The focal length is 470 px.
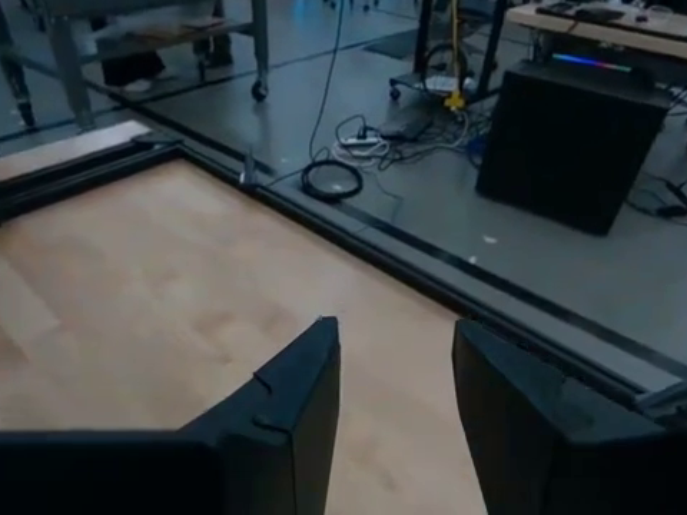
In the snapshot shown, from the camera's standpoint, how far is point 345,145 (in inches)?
104.12

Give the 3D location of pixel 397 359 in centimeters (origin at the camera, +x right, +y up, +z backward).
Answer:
(5.5, -10.5, -47.7)

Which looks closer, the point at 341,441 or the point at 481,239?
the point at 341,441

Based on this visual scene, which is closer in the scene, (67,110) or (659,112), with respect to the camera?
(659,112)

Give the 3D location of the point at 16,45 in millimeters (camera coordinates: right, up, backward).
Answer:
(-1620, 1053, -2323)

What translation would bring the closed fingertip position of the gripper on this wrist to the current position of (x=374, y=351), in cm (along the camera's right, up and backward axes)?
(2.0, -7.8, -37.5)

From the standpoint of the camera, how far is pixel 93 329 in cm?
48.3

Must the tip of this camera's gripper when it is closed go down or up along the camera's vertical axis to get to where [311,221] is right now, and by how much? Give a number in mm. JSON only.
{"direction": "up", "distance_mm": 69}

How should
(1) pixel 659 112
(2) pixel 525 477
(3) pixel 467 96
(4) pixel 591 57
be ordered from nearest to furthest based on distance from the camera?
1. (2) pixel 525 477
2. (1) pixel 659 112
3. (4) pixel 591 57
4. (3) pixel 467 96

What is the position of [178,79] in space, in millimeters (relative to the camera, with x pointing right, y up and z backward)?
(-1148, 1237, -3260)

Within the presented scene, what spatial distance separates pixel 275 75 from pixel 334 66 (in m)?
0.541

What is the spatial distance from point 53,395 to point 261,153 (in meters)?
2.184

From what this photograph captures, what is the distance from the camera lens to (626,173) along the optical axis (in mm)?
1981

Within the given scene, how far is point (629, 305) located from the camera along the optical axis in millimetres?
1785

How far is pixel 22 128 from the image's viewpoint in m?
2.543

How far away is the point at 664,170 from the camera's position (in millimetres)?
2575

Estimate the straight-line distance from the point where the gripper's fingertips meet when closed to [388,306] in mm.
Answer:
432

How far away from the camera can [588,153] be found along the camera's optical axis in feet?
6.641

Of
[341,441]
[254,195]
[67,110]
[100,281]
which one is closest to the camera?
[341,441]

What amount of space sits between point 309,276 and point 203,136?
7.432 feet

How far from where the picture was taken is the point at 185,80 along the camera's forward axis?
3.244 meters

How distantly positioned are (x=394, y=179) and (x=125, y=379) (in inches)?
82.41

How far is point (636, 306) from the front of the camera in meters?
1.780

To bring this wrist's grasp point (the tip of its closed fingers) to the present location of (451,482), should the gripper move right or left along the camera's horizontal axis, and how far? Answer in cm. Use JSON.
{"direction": "right", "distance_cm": 7.7}

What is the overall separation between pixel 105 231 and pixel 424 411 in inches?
18.30

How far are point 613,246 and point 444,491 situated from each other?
2.071 m
